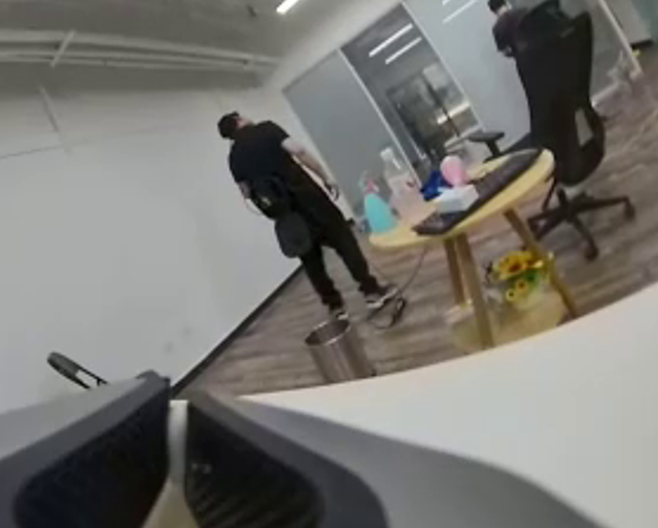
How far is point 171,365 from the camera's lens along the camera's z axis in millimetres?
2497

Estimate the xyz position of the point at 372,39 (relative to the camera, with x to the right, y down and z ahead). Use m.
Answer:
(0.808, -3.034, 4.632)

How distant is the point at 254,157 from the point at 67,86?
2007mm

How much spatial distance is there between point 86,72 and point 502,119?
4.95 meters

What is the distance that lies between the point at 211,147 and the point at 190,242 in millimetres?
1341

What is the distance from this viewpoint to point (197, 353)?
274.5 centimetres

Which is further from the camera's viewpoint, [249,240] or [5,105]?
[249,240]

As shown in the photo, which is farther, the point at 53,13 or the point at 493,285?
the point at 53,13

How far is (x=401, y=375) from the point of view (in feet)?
1.32

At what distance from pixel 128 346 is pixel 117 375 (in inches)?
8.78

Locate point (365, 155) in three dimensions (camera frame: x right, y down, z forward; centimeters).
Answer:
(58.6, -155.6, 531.6)

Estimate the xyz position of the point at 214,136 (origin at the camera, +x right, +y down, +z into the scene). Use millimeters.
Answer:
(-1270, -1495, 3864)

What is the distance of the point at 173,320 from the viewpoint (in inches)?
103.76

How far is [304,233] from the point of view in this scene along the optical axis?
89.00 inches

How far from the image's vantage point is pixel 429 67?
4591 millimetres

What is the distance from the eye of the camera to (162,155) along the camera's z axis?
120.17 inches

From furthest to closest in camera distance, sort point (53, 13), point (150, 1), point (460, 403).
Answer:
point (150, 1), point (53, 13), point (460, 403)

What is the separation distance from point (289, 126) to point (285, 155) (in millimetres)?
3570

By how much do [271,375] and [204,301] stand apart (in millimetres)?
1065

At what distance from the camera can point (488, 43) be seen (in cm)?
423.8

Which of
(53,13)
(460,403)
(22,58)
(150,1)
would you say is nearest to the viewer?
(460,403)

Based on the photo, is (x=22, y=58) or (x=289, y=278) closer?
(x=22, y=58)

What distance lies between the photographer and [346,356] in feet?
5.74
